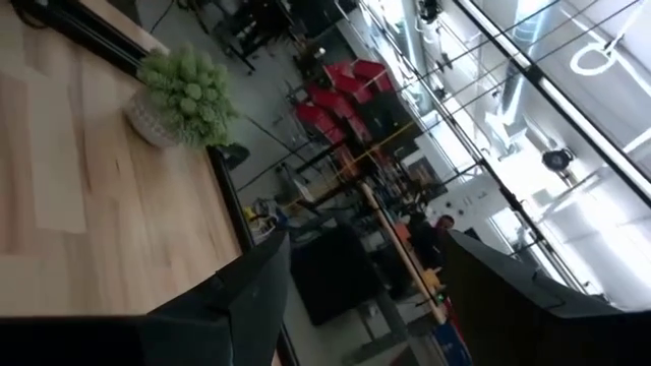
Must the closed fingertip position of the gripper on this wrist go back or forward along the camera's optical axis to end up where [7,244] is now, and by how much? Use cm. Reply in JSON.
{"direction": "forward", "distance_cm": 14.4}

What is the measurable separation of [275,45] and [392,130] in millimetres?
2334

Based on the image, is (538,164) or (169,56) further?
(538,164)

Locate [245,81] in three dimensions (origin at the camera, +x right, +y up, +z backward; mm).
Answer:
(-1025, 1267, -4097)

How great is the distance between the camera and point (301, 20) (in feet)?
14.84

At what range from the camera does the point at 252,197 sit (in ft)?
8.63

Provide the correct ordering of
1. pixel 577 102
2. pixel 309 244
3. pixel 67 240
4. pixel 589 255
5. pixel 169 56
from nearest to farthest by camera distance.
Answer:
1. pixel 67 240
2. pixel 169 56
3. pixel 309 244
4. pixel 577 102
5. pixel 589 255

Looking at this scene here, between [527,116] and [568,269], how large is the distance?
5.873ft

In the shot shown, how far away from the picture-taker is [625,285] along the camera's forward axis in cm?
344.5

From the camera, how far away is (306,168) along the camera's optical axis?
11.914 ft

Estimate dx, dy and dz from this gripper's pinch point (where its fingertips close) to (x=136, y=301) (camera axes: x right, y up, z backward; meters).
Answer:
(-0.199, -0.097, -0.214)

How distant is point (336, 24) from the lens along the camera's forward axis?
14.602ft

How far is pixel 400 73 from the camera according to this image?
4.42 m

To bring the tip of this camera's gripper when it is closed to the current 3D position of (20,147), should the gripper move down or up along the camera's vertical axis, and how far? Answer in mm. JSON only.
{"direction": "up", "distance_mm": 52}

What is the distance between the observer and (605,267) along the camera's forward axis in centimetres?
356.0

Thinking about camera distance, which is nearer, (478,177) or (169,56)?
(169,56)

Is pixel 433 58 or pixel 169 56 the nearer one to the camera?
pixel 169 56

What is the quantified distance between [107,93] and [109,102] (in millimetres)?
16

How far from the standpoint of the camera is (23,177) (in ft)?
0.95

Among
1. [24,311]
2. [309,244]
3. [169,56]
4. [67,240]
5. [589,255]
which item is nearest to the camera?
[24,311]

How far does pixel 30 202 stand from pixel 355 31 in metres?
4.88

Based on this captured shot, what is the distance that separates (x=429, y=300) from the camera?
8.000ft

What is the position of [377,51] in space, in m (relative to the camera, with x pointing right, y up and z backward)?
(0.683, 1.830, -4.554)

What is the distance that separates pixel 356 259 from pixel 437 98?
266.4 cm

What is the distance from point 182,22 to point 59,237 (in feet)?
11.93

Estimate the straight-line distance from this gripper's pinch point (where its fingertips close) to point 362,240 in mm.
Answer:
2576

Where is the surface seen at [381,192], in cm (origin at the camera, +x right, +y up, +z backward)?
(50.6, -8.2, -313.4)
